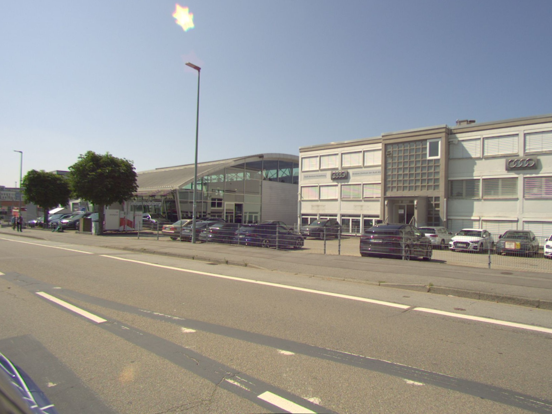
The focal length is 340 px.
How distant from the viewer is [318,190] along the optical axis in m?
35.3

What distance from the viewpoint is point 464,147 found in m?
26.1

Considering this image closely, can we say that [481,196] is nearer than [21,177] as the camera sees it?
Yes

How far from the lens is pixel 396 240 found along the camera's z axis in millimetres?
12744

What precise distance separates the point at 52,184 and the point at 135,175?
47.8ft

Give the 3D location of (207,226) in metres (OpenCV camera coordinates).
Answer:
(-3.51, 0.98, 18.09)

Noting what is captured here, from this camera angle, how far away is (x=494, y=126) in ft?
81.0

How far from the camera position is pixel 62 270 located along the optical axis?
1004 centimetres

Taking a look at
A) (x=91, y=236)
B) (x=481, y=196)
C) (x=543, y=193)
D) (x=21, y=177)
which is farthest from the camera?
(x=21, y=177)

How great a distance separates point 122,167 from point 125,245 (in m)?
11.3

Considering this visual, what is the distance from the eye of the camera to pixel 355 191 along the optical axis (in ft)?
106

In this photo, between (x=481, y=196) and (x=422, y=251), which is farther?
(x=481, y=196)

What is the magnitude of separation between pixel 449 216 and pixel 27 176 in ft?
136

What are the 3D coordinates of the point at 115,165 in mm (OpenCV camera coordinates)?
(-13243, -3390, 29169)

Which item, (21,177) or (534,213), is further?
(21,177)

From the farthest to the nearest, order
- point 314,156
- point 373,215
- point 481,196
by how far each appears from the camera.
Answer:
1. point 314,156
2. point 373,215
3. point 481,196

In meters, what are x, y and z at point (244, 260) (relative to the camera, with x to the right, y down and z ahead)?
(-1.14, 1.87, 12.54)

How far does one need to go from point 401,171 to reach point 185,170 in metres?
27.0

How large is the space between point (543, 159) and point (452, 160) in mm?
5876

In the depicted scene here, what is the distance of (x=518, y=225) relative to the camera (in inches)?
929

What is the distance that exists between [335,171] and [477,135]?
1292 cm

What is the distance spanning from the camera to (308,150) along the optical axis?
36.3m

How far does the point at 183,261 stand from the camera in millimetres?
13417
